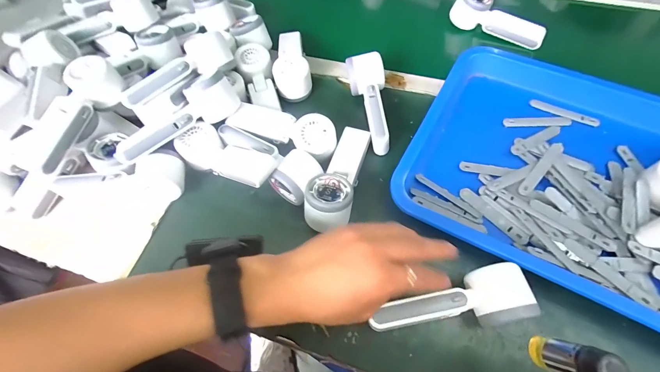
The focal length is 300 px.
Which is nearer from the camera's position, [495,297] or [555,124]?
[495,297]

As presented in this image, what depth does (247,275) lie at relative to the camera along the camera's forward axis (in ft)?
0.81

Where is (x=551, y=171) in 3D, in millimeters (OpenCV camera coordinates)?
(295, -19, 404)

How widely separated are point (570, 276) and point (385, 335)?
0.696ft

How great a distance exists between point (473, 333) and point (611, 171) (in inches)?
11.65

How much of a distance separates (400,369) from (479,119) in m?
0.37

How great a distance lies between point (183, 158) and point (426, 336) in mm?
381

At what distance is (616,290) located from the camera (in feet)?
1.05

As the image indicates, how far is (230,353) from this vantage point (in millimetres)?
682

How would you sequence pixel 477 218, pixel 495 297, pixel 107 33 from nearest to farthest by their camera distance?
pixel 495 297
pixel 477 218
pixel 107 33

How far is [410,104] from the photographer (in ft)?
1.62

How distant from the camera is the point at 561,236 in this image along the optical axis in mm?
359

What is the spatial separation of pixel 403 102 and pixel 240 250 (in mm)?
353

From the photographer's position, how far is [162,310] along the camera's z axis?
0.710 ft

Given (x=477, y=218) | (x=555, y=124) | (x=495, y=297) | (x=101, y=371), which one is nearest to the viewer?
(x=101, y=371)

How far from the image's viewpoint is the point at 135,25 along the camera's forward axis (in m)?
0.53

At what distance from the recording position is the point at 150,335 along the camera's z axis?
0.700 ft

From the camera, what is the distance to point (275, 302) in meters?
0.24

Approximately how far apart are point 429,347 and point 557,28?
1.72 m

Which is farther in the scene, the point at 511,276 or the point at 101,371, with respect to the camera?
the point at 511,276

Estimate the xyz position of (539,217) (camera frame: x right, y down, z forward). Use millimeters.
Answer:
(257, 38, 373)

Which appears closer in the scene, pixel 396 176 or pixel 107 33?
pixel 396 176

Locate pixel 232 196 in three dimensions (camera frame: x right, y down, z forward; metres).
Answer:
(-0.142, 0.016, 0.443)
